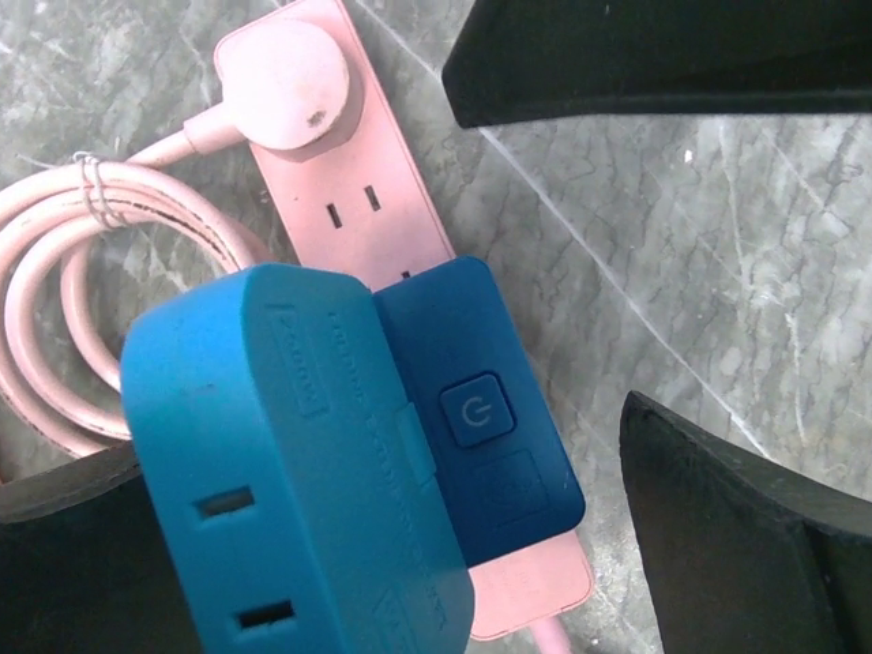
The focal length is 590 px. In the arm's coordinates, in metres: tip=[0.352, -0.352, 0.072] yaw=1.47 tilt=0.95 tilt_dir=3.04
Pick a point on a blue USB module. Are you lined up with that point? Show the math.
Blue USB module: at (323, 578)
Where the gripper would land if lowered straight down: (444, 399)
Error right in the image ≈ -0.011 m
Error up in the image ≈ -0.016 m
Image right, in the arm's axes = (cos(yaw), sin(yaw)) = (cos(1.47), sin(1.47)) = (0.101, 0.995)
Image up, in the arm's axes = (-sin(yaw), cos(yaw)) = (-0.995, 0.101)
Move = error right × image right + error up × image up = -0.011 × (0.101, 0.995) + (-0.016) × (-0.995, 0.101) = (0.015, -0.013) m
Target = tip + move = (0.352, -0.352) + (0.015, -0.013) = (0.367, -0.365) m
Length of the move = √(0.015² + (-0.013)²) = 0.01985 m
Lined up (within 0.02 m)? 0.01985 < 0.02, so yes
